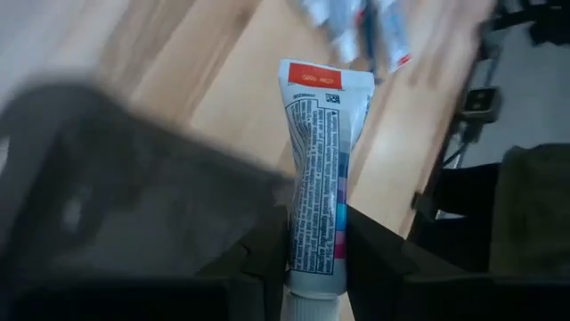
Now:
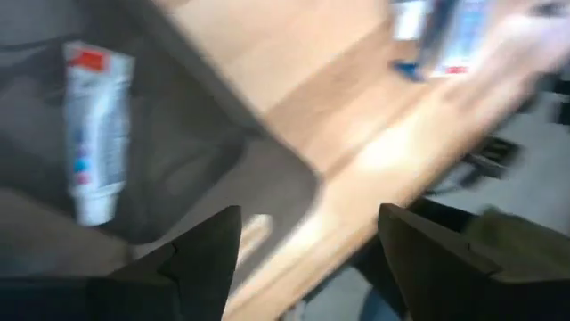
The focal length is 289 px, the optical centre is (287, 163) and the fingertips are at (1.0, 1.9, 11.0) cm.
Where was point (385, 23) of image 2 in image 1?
[331, 58]
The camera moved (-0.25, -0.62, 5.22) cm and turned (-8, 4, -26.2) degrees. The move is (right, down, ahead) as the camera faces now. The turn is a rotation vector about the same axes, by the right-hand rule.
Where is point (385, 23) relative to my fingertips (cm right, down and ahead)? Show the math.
Same point in image 1: (331, 58)
Lens distortion: small
Corrected for the turn = (331, 58) rotated by (8, -4, 26.2) degrees = (366, 41)
Parallax in x = 366 - 385 = -19 px
Pixels from centre = 366 - 287 = 79 px
Depth = (focal length * move right - pixels from centre * move ahead) / parallax = (289 * (-0.25) - 79 * 5.22) / (-19) = (-72.25 - 412.38) / (-19) = -484.63 / (-19) = 25.5 cm
Right of the camera ~ 8.8 cm
Down from the camera ~ -12.4 cm
Offset = (right, down, depth) - fingertips = (8.8, -12.4, 25.5) - (1.0, 1.9, 11.0) = (7.8, -14.3, 14.5) cm
Between the fingers? no
